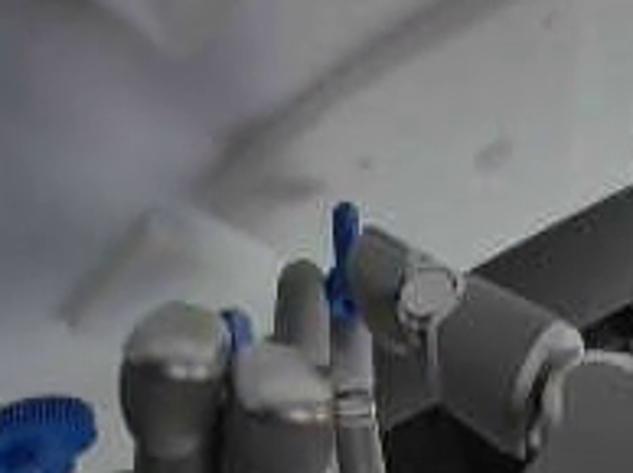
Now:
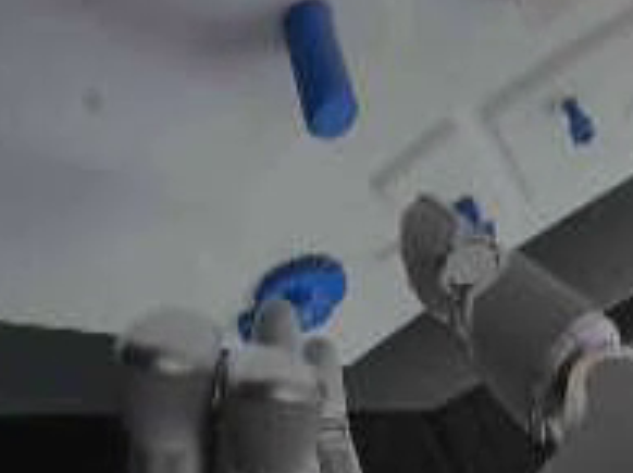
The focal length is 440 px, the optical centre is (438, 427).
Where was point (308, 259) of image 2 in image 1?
[29, 405]
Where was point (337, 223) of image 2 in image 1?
[44, 365]
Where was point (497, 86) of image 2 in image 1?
[212, 152]
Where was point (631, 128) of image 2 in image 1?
[499, 189]
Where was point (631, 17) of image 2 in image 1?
[467, 1]
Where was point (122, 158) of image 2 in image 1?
out of view
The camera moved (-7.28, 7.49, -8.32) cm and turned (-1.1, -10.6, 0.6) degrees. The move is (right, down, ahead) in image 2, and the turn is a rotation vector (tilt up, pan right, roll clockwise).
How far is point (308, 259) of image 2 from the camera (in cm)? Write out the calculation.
Same point in image 1: (29, 405)
Lens distortion: too large to triangulate
Depth: about 26.0 cm
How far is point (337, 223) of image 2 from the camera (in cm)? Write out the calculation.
Same point in image 1: (44, 365)
Lens distortion: too large to triangulate
Depth: about 24.4 cm
